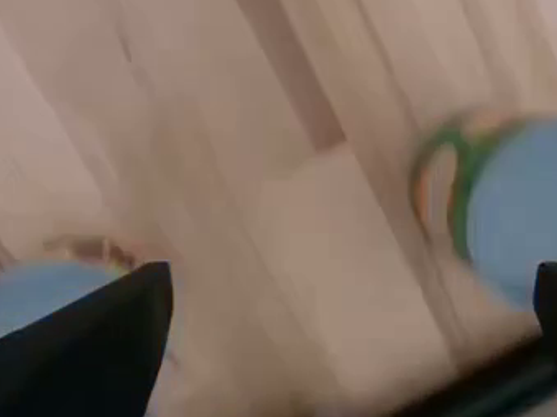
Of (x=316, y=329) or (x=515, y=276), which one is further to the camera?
(x=316, y=329)

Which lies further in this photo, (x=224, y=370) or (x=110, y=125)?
(x=224, y=370)

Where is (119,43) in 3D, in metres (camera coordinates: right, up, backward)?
(-0.059, 0.061, -0.199)

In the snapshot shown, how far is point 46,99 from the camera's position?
0.659 feet

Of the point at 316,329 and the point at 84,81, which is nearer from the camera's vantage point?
the point at 84,81

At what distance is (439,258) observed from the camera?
0.23m

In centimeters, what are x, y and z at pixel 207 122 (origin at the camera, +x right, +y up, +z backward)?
(-2.7, 3.4, -20.8)

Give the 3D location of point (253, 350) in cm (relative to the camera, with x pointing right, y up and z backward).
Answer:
(-1.0, -6.0, -23.0)

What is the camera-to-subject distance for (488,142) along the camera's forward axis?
17.5 cm

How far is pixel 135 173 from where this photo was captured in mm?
210

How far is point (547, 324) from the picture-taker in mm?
101

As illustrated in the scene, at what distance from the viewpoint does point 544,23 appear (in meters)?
0.21

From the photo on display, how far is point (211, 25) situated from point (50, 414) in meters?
0.16

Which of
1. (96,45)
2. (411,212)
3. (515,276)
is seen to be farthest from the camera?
(411,212)

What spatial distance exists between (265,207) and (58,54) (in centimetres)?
9.6

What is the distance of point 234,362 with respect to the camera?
23.0 cm

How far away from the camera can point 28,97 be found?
0.20m

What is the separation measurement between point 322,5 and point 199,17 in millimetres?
47

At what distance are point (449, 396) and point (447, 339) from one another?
0.03 metres

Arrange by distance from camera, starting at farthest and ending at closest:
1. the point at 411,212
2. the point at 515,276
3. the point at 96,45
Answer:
the point at 411,212 → the point at 96,45 → the point at 515,276

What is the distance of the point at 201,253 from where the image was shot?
0.22 metres

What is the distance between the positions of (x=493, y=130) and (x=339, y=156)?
0.06 metres

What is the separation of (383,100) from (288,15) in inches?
1.99
